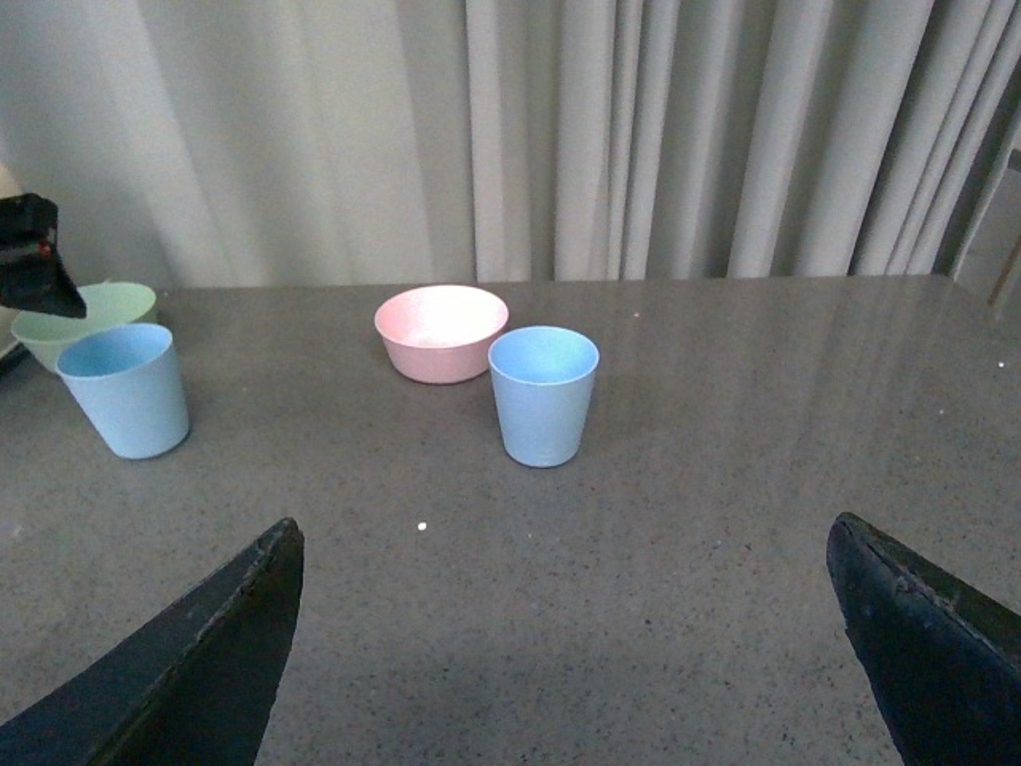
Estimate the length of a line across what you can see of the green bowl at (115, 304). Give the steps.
Physical span ≈ 12.2 cm
Opposite edges: (26, 347), (147, 287)
Span in pixels = √((147 - 26)² + (347 - 287)²) = 135 px
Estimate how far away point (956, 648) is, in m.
0.07
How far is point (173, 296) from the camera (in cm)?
72.3
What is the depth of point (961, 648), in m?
0.07
